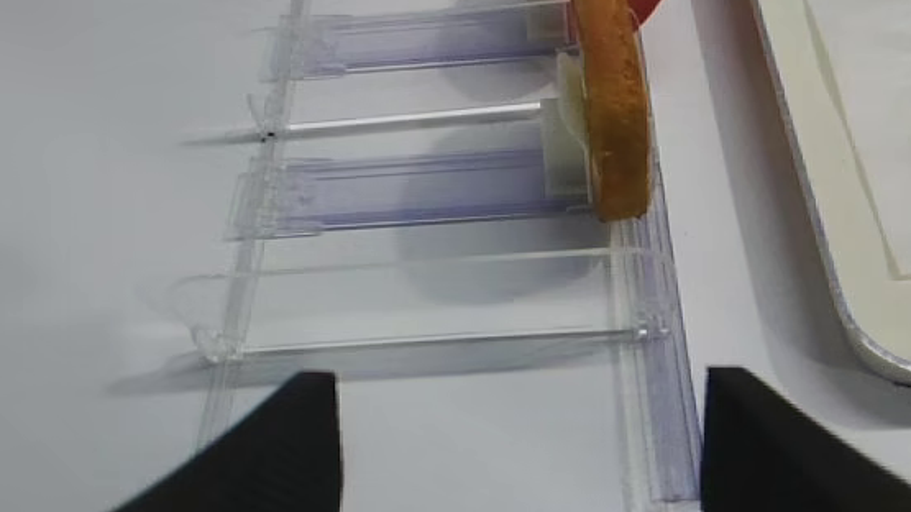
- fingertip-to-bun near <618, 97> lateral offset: Right by 3 centimeters
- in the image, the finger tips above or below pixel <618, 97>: Below
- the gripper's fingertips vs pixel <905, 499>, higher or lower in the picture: Higher
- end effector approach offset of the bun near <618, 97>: 16 centimeters
